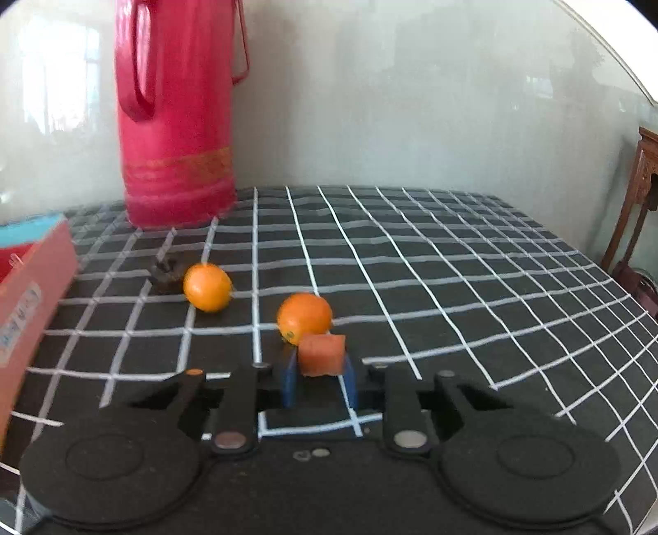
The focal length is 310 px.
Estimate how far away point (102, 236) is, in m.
0.284
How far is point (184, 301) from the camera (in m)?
0.205
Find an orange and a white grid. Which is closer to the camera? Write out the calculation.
Orange: at (302, 315), depth ≈ 16.4 cm
White grid: at (480, 216), depth ≈ 41.0 cm
Compare the depths: 16.4 < 41.0
Closer to the camera: orange
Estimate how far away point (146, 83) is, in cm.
20.8
